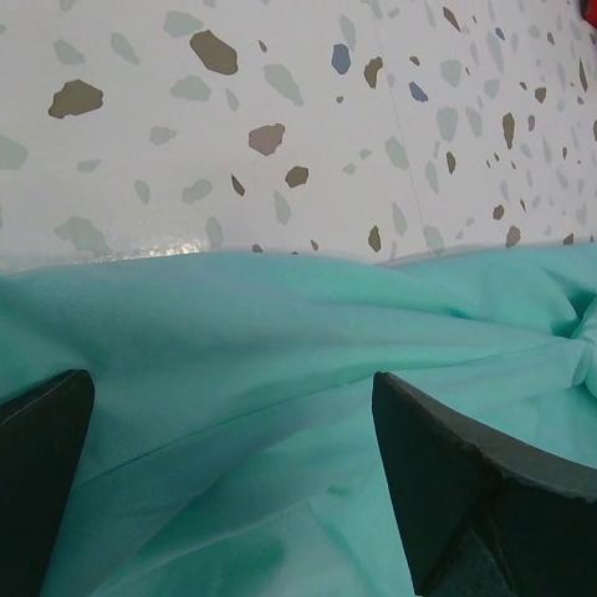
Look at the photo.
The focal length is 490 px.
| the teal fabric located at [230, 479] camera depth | 17.1 cm |
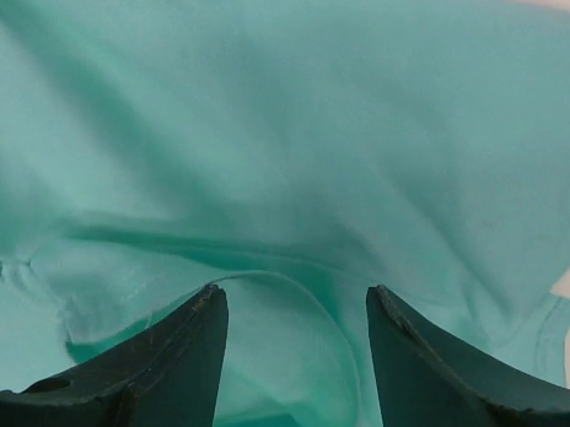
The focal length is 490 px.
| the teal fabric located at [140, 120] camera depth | 15.6 cm |
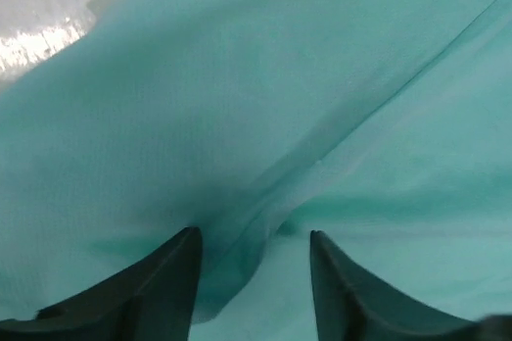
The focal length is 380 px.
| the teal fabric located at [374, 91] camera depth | 16.6 cm |
